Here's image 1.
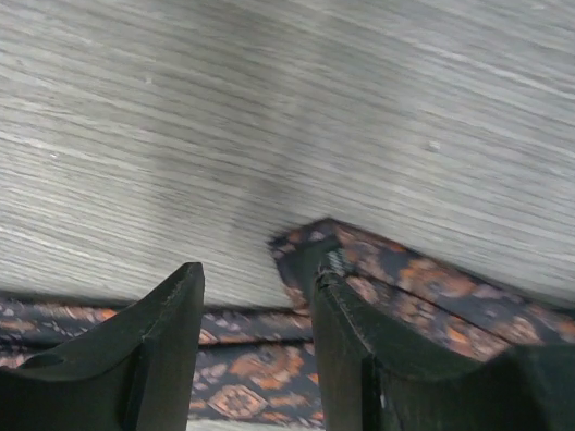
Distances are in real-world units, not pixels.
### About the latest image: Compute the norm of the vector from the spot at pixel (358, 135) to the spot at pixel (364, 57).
Approx. 1 inch

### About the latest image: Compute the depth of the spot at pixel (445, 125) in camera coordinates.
Approx. 6 inches

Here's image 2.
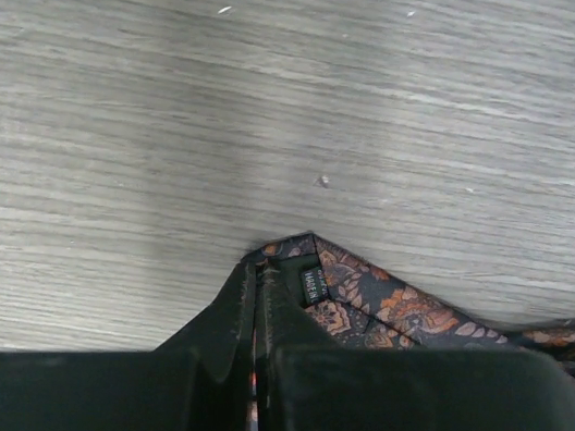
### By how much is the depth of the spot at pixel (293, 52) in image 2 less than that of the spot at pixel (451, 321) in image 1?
2 inches

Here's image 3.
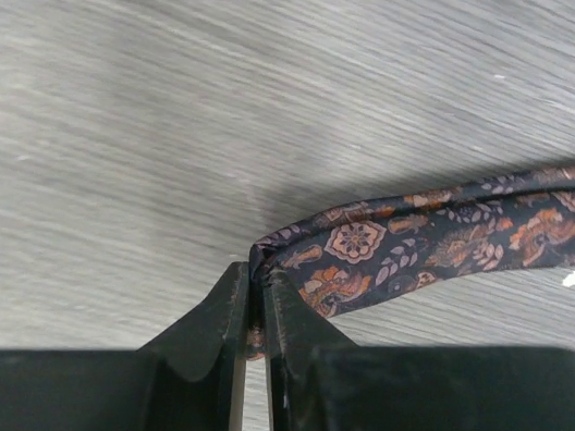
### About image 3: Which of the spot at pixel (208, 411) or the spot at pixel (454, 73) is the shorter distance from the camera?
The spot at pixel (208, 411)

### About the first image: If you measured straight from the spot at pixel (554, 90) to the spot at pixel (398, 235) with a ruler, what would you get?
Approx. 3 inches

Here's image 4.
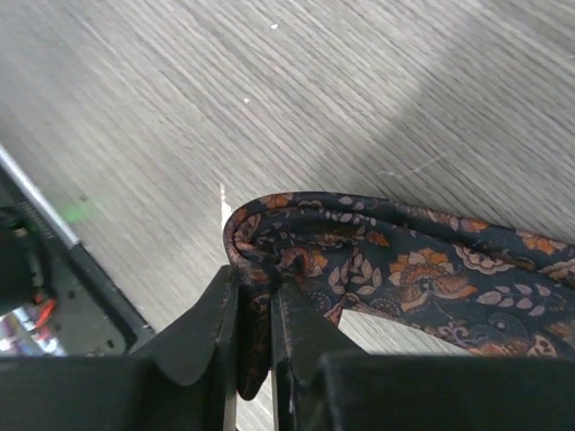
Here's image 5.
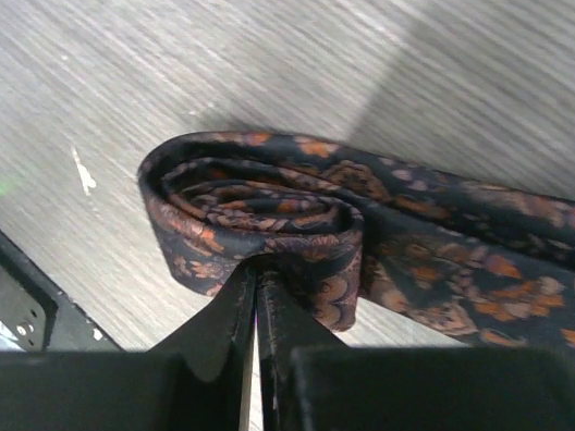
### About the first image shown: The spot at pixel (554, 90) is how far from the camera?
Approx. 6 inches

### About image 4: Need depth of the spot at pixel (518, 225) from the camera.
Approx. 6 inches

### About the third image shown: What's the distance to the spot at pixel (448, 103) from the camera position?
Approx. 7 inches

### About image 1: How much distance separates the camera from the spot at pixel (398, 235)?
Approx. 7 inches

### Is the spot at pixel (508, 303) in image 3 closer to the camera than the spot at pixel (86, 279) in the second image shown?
No

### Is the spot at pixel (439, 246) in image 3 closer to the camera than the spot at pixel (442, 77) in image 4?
No

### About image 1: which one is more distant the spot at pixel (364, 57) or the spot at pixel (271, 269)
The spot at pixel (271, 269)

